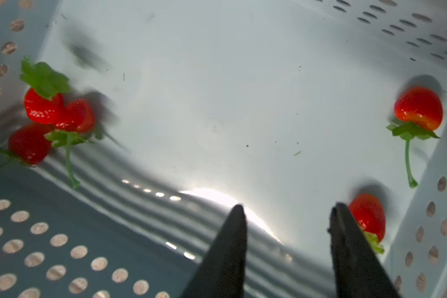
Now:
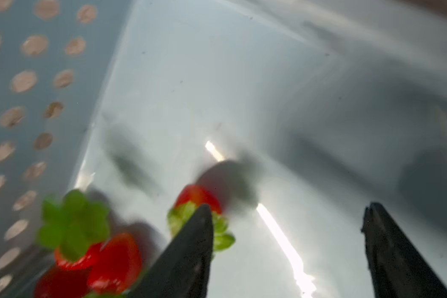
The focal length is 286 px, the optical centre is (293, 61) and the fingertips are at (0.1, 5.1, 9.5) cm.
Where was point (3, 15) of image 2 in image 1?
out of view
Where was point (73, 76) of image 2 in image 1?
out of view
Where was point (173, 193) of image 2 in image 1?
[119, 68]
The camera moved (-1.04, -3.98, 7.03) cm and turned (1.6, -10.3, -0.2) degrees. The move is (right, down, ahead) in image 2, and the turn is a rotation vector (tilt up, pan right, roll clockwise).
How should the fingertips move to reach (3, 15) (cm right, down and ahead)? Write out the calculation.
Match in image 1: out of view, so can't triangulate
Depth: about 9.9 cm
Right of the camera = (x - centre x) * depth / focal length = (3 - 293) * 9.9 / 286 = -10.0 cm
Down from the camera = (y - centre y) * depth / focal length = (15 - 61) * 9.9 / 286 = -1.6 cm
From the fingertips = (right, down, depth) - fingertips = (-10.0, -1.6, 9.9) - (0.1, 5.1, 9.5) = (-10.1, -6.7, 0.4) cm
Between the fingers? no
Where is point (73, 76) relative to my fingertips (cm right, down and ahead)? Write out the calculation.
Match in image 1: out of view, so can't triangulate
Depth: about 13.1 cm
Right of the camera = (x - centre x) * depth / focal length = (73 - 293) * 13.1 / 286 = -10.1 cm
Down from the camera = (y - centre y) * depth / focal length = (76 - 61) * 13.1 / 286 = 0.7 cm
From the fingertips = (right, down, depth) - fingertips = (-10.1, 0.7, 13.1) - (0.1, 5.1, 9.5) = (-10.2, -4.4, 3.6) cm
Between the fingers? no
